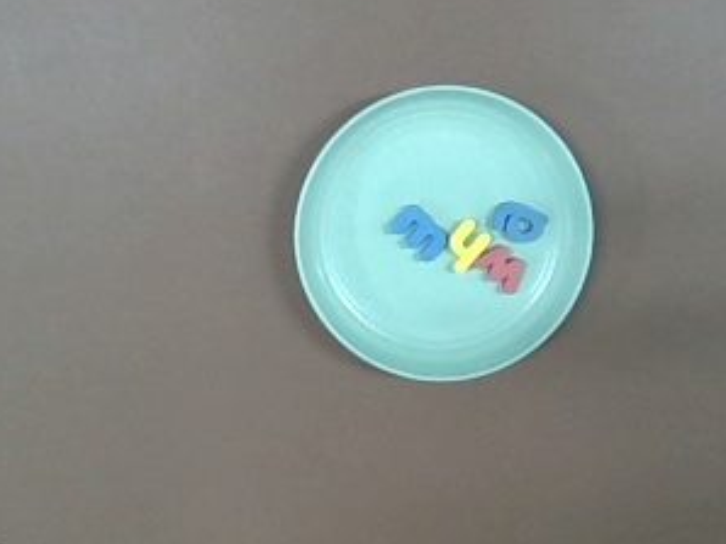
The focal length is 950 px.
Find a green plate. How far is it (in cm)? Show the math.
Location: (412, 323)
Opposite edges: (293, 234), (593, 234)
Size in pixels = 593 − 293 = 300 px
Real size ≈ 20.1 cm
Depth = focal length × real size ÷ size in pixels = 950 × 20.1 ÷ 300 = 63.6 cm
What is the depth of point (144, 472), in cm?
67.9
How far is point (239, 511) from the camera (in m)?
0.685
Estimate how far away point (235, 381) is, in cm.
67.0
